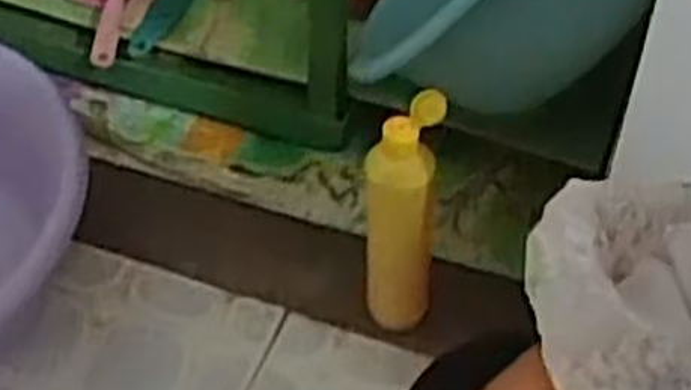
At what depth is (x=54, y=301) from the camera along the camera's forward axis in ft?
3.391

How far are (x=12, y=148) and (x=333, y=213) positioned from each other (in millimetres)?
287

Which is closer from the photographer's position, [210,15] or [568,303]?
[568,303]

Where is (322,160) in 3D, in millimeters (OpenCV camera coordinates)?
(-21, -33, 1136)

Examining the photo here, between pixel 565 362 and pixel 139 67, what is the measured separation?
0.862 m

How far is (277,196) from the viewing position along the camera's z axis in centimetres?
111.5

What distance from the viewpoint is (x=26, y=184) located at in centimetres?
106.6

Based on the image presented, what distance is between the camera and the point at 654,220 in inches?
18.08

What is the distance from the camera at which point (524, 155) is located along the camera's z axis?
3.630ft

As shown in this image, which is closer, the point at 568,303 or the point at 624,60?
the point at 568,303

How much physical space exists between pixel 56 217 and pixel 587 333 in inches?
30.27

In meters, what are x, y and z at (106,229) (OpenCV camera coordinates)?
(-0.213, 0.031, 1.081)

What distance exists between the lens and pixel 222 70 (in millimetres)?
1160

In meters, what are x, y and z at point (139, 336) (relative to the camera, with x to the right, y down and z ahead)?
(-0.174, 0.119, 1.024)

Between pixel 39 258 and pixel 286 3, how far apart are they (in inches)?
13.80

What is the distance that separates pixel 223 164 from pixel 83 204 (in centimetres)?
13.5

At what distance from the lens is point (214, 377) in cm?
101.0

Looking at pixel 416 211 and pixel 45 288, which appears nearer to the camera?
pixel 416 211

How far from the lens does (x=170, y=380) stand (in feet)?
3.296

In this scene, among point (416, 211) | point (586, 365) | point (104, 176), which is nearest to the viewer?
point (586, 365)

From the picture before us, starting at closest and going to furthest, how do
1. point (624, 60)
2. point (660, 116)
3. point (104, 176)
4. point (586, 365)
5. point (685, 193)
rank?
1. point (586, 365)
2. point (685, 193)
3. point (660, 116)
4. point (624, 60)
5. point (104, 176)

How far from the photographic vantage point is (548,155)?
3.621 ft

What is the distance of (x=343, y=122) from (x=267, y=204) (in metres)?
0.111
